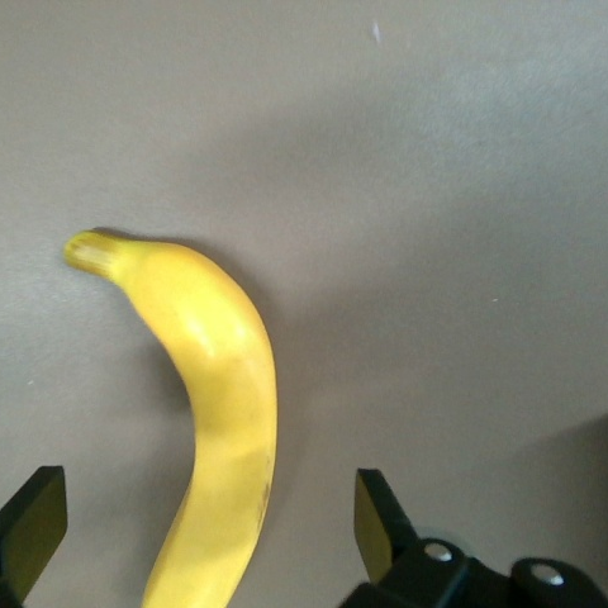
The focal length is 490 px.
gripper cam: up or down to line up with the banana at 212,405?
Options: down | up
up

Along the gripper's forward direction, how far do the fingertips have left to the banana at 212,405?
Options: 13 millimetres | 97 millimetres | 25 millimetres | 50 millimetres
25 millimetres

